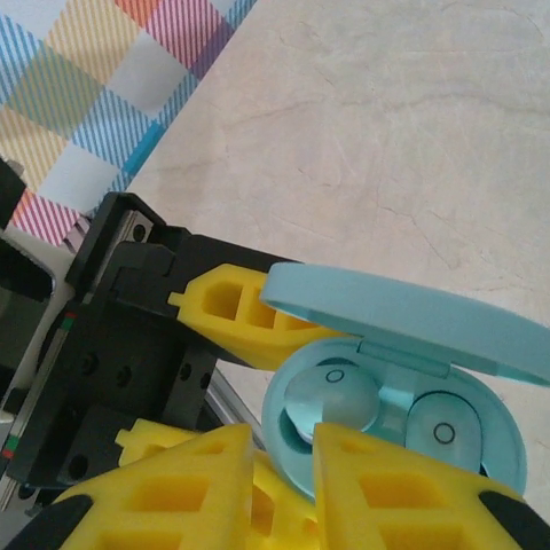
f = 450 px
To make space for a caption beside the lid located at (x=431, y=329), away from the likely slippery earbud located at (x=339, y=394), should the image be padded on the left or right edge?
right
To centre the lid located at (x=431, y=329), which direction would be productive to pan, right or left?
right
